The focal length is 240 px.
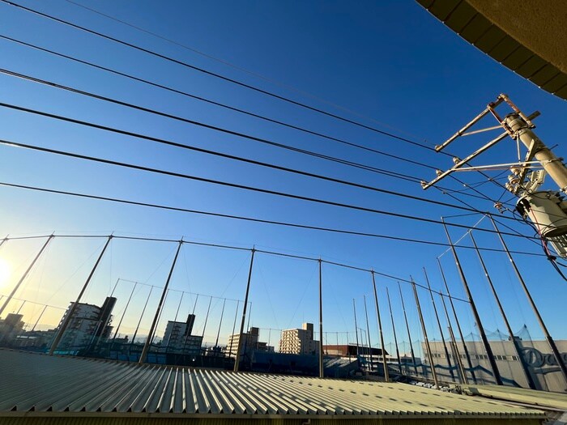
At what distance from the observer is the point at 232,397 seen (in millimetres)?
11094

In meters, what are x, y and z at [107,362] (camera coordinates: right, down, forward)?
(-16.72, 14.22, 22.45)

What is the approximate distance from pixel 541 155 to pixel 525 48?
8062 millimetres

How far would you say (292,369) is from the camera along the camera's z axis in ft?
198

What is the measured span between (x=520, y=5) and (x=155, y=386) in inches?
673

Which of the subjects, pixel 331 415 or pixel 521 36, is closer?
pixel 521 36

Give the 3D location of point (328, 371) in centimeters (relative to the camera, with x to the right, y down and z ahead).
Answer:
(1065, 3762, 5606)

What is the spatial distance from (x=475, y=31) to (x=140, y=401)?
45.0 ft

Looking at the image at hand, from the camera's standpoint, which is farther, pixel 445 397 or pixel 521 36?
pixel 445 397

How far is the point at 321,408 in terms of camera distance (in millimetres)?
10414

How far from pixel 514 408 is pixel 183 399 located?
18773mm

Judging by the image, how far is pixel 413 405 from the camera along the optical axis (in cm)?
1291

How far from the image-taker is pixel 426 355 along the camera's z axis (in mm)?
58875

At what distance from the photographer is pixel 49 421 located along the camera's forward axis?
7.37 meters

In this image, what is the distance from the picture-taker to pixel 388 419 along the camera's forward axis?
34.6ft

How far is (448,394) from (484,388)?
991 cm

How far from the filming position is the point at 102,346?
37500 millimetres

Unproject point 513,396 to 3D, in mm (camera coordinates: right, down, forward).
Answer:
(18047, 14450, 18594)

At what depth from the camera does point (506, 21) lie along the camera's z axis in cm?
227

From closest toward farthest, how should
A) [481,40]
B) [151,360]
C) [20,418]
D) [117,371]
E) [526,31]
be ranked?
[526,31]
[481,40]
[20,418]
[117,371]
[151,360]

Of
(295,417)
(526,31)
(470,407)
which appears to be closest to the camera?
(526,31)

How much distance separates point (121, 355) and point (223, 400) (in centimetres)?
4281

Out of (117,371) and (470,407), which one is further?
(117,371)
